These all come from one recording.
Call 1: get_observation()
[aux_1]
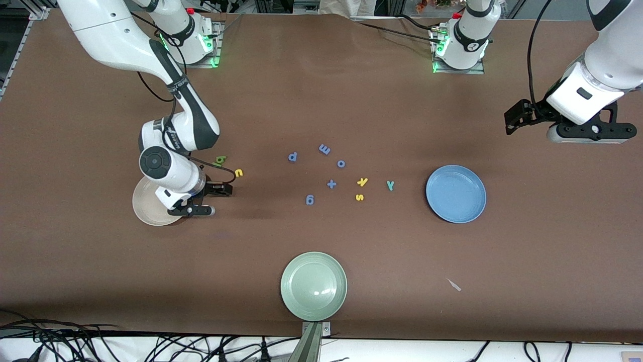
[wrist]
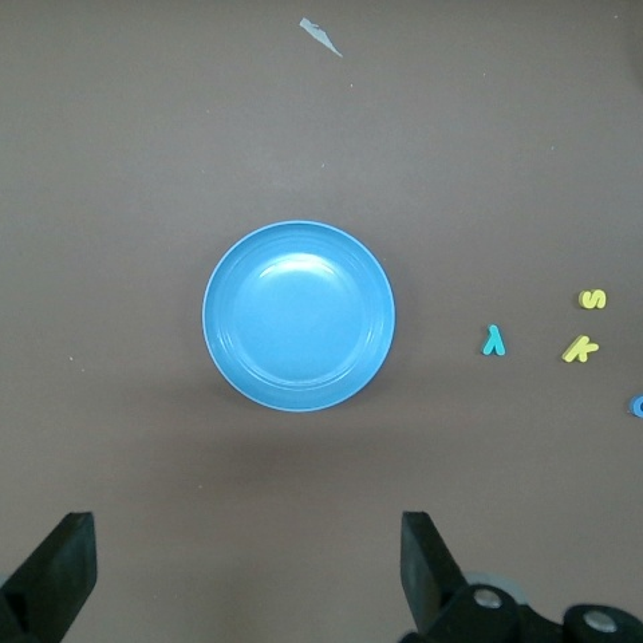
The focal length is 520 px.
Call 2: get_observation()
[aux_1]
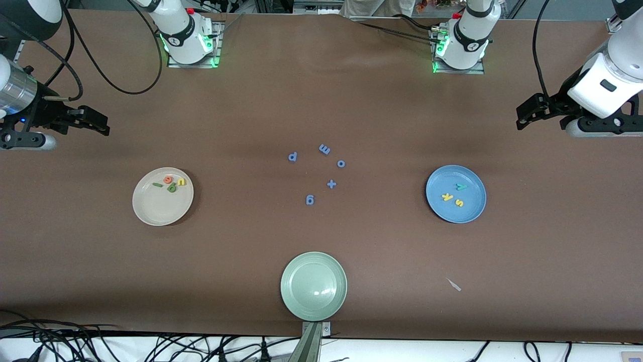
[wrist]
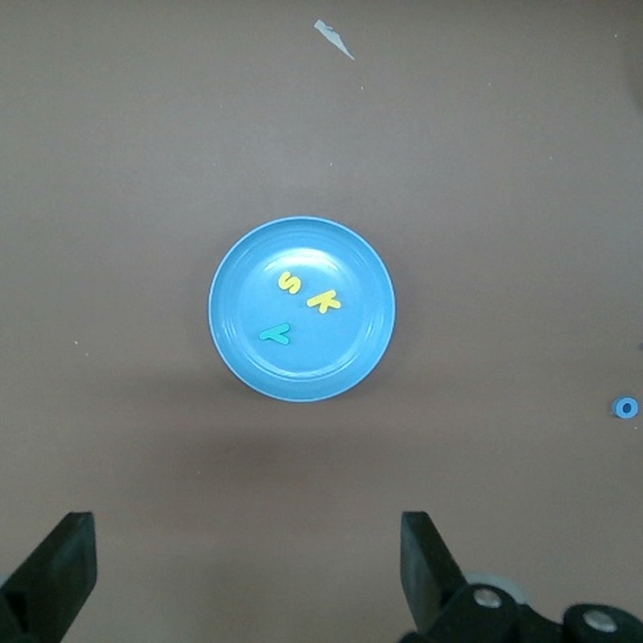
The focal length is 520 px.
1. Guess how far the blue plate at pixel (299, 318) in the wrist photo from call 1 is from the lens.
55.2 centimeters
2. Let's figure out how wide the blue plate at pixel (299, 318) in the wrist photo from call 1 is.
20.0 centimeters
